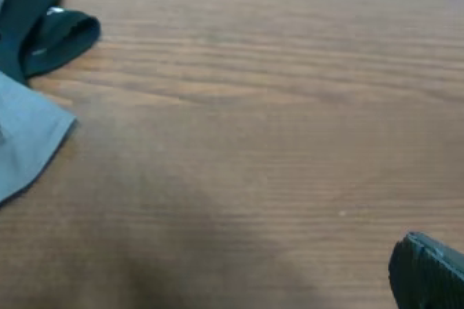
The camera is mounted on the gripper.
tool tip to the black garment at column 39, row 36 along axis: 0.215 meters
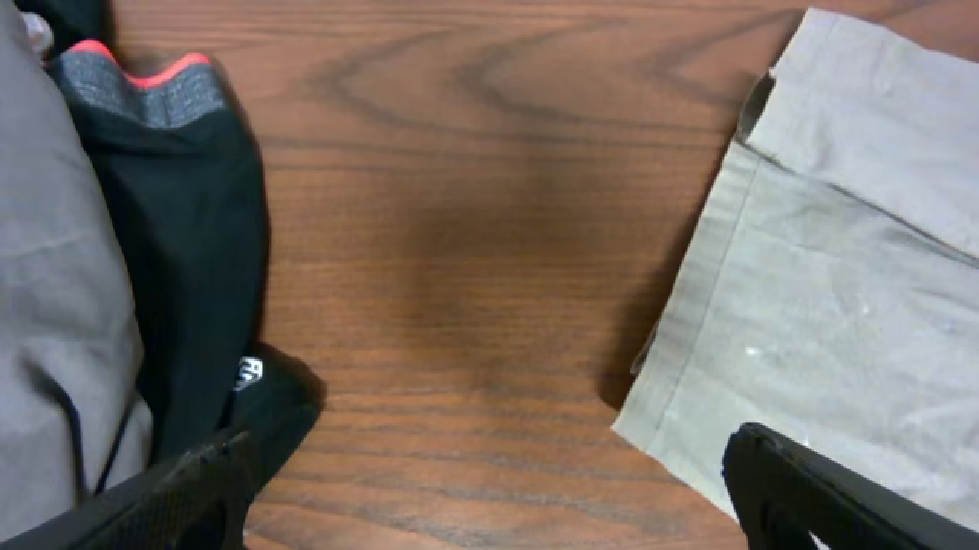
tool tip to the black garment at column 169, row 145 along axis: 0.190 meters
